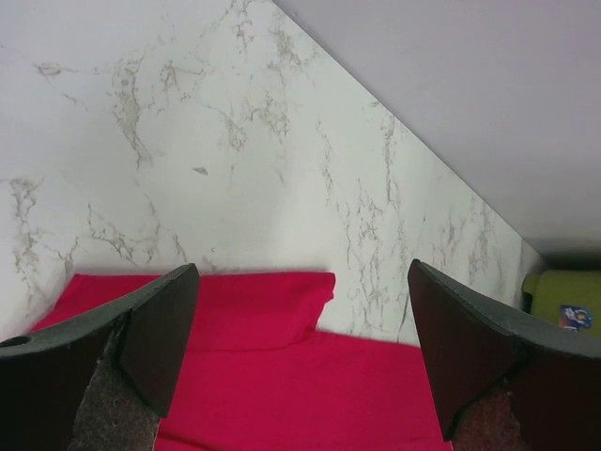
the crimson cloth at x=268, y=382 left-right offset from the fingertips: 0.031 m left
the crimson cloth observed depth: 0.317 m
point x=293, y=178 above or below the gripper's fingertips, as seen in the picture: above
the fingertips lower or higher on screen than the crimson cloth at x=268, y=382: higher
